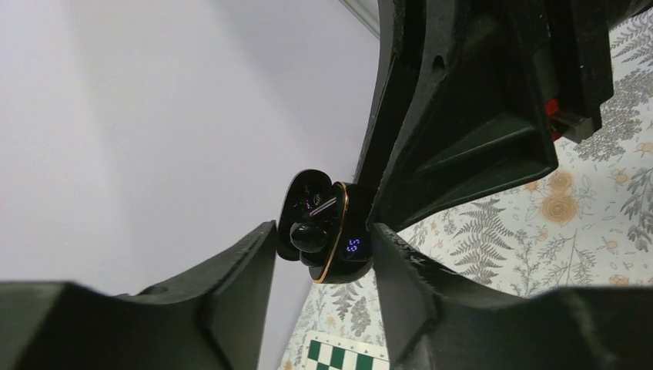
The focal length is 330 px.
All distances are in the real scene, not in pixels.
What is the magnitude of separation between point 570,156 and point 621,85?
0.397 ft

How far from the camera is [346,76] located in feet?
2.698

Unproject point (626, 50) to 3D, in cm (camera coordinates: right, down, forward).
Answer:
(43.9, -20.3, 48.3)

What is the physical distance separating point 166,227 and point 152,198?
0.059 meters

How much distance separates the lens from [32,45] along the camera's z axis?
0.498 m

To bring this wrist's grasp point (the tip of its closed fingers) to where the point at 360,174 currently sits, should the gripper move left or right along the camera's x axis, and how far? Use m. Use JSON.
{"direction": "right", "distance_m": 0.019}

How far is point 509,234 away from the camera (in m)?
0.499

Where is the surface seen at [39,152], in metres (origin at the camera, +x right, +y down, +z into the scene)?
(-0.449, -0.057, 0.510)

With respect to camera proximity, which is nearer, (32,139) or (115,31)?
(32,139)

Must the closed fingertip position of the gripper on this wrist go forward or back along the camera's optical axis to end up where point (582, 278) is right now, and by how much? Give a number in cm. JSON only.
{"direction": "forward", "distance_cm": 26.0}

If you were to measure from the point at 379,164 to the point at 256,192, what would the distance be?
0.576 metres

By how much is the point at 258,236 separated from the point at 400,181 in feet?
0.205

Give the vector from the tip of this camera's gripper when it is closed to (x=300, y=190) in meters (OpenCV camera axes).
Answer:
(-0.012, -0.018, 0.017)

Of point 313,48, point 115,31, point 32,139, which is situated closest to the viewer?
point 32,139

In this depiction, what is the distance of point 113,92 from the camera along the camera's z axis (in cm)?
55.7

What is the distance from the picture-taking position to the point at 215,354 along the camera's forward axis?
2.55 inches

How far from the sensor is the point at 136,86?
57.5 cm

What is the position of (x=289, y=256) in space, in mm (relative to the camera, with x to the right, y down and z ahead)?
(-20, 36, 176)

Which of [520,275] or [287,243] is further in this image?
[520,275]

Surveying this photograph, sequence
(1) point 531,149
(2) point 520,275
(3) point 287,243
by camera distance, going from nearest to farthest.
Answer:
1. (1) point 531,149
2. (3) point 287,243
3. (2) point 520,275

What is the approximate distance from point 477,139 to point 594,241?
16.13 inches

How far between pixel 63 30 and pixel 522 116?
66.4 centimetres

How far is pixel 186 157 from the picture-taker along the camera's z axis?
63.0cm

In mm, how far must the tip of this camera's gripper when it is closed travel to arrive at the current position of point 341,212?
12

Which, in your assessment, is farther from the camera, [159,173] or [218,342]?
[159,173]

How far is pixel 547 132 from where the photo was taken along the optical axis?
12.1cm

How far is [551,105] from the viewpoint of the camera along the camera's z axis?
128mm
